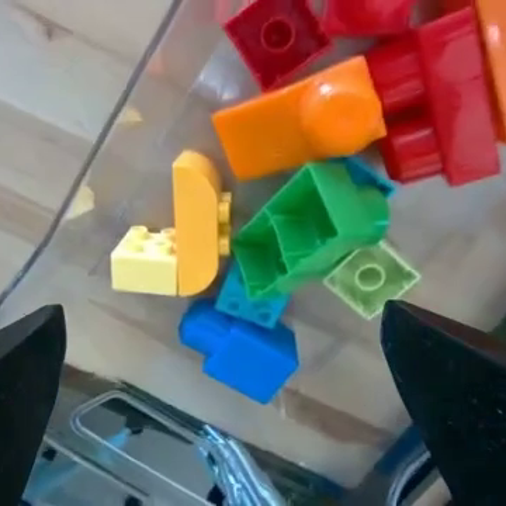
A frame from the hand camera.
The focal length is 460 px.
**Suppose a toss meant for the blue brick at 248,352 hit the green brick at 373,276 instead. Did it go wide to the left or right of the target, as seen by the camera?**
right

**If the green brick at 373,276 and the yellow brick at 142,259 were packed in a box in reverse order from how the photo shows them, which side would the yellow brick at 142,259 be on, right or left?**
right

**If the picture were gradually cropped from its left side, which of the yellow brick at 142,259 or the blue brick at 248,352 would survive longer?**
the blue brick

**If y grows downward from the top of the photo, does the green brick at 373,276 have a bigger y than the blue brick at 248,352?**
no

